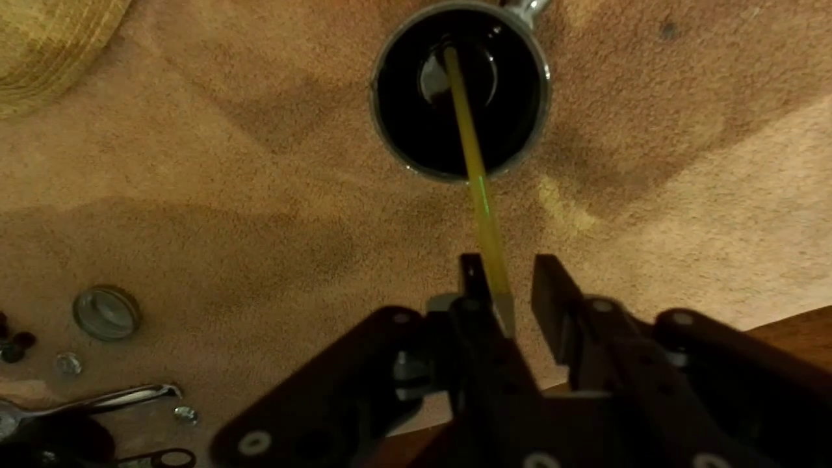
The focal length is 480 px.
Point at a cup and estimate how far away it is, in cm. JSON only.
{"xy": [426, 108], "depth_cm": 26.5}
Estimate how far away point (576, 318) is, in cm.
12.5
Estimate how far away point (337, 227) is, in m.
0.31
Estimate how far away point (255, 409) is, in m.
0.09
